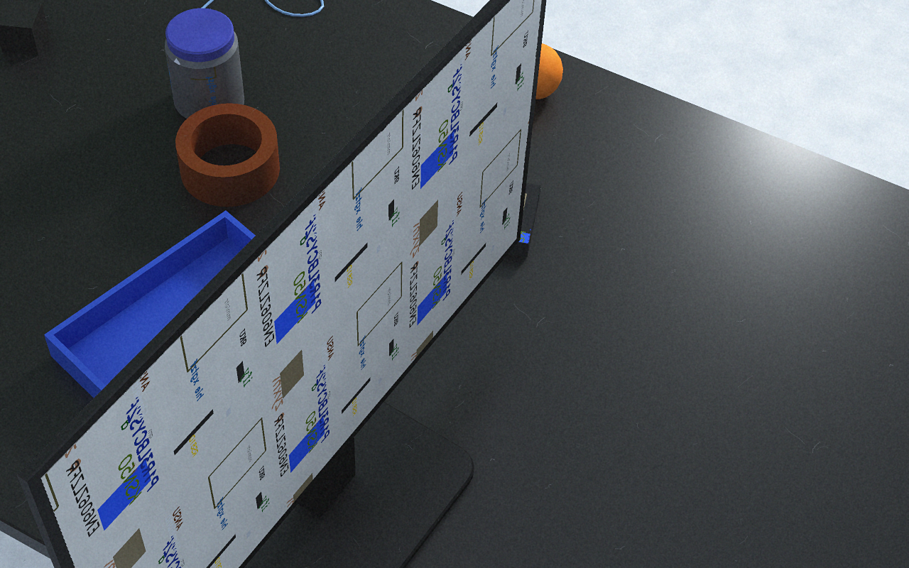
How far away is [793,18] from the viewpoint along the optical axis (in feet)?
9.91

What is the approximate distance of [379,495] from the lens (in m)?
1.35

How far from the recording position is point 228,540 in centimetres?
113.9

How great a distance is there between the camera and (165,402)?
935 mm

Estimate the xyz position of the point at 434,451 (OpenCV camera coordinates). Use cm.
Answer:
(-1.9, 15.9, 137.9)

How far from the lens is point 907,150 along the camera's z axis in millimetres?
2803

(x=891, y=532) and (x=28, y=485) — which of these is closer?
(x=28, y=485)

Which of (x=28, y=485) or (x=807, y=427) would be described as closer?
(x=28, y=485)

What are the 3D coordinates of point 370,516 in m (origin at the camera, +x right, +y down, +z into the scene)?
(-0.077, 0.213, 1.334)

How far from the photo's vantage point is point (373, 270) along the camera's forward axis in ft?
3.72

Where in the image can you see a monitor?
(313, 348)

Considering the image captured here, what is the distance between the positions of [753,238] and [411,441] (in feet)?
1.48

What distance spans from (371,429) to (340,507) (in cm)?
8.9

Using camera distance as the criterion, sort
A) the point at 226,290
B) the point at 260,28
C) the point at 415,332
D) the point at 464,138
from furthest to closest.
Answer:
the point at 260,28
the point at 415,332
the point at 464,138
the point at 226,290

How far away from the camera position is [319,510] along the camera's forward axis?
4.333ft

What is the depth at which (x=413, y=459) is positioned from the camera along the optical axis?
4.503ft

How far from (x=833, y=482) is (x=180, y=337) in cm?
72.9

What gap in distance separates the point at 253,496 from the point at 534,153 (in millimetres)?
632
